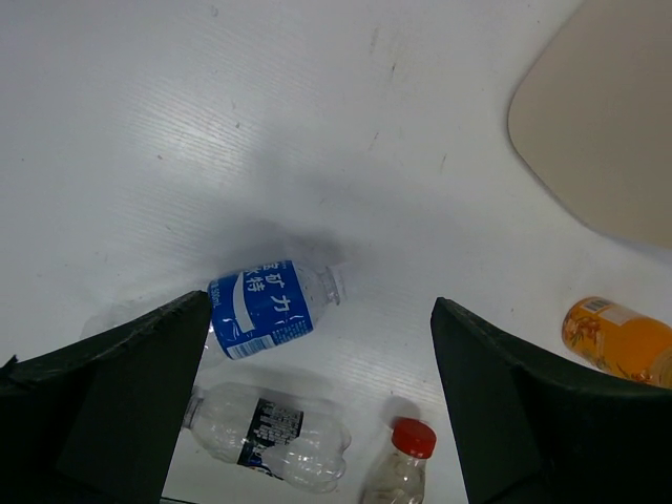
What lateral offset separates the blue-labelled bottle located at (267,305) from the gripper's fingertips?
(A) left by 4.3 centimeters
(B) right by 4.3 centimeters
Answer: (A)
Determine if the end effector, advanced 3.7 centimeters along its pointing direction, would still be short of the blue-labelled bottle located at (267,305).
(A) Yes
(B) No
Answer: (A)
